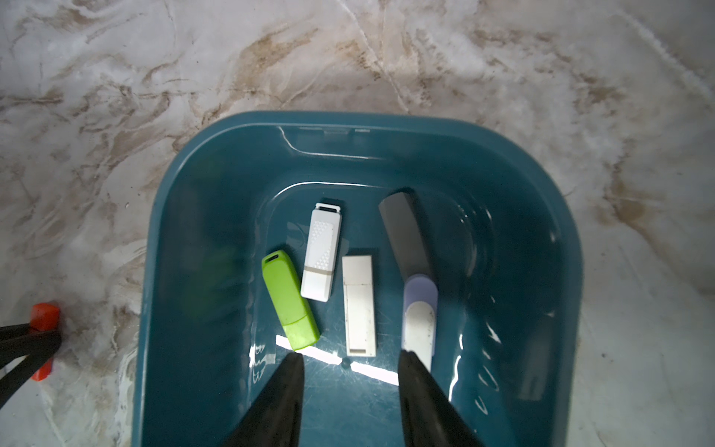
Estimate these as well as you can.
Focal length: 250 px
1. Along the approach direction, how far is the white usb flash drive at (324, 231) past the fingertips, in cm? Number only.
7.0
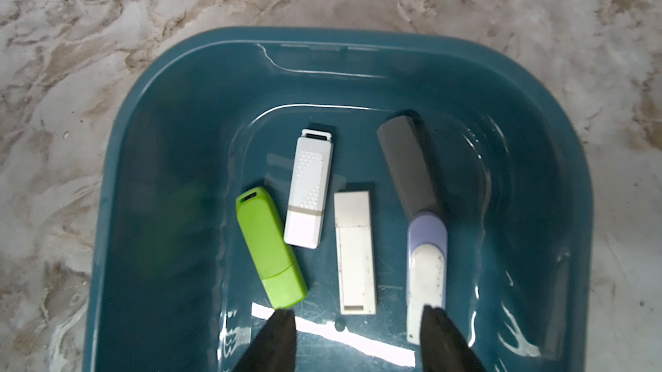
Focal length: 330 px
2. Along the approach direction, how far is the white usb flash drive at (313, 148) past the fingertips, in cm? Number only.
8.4
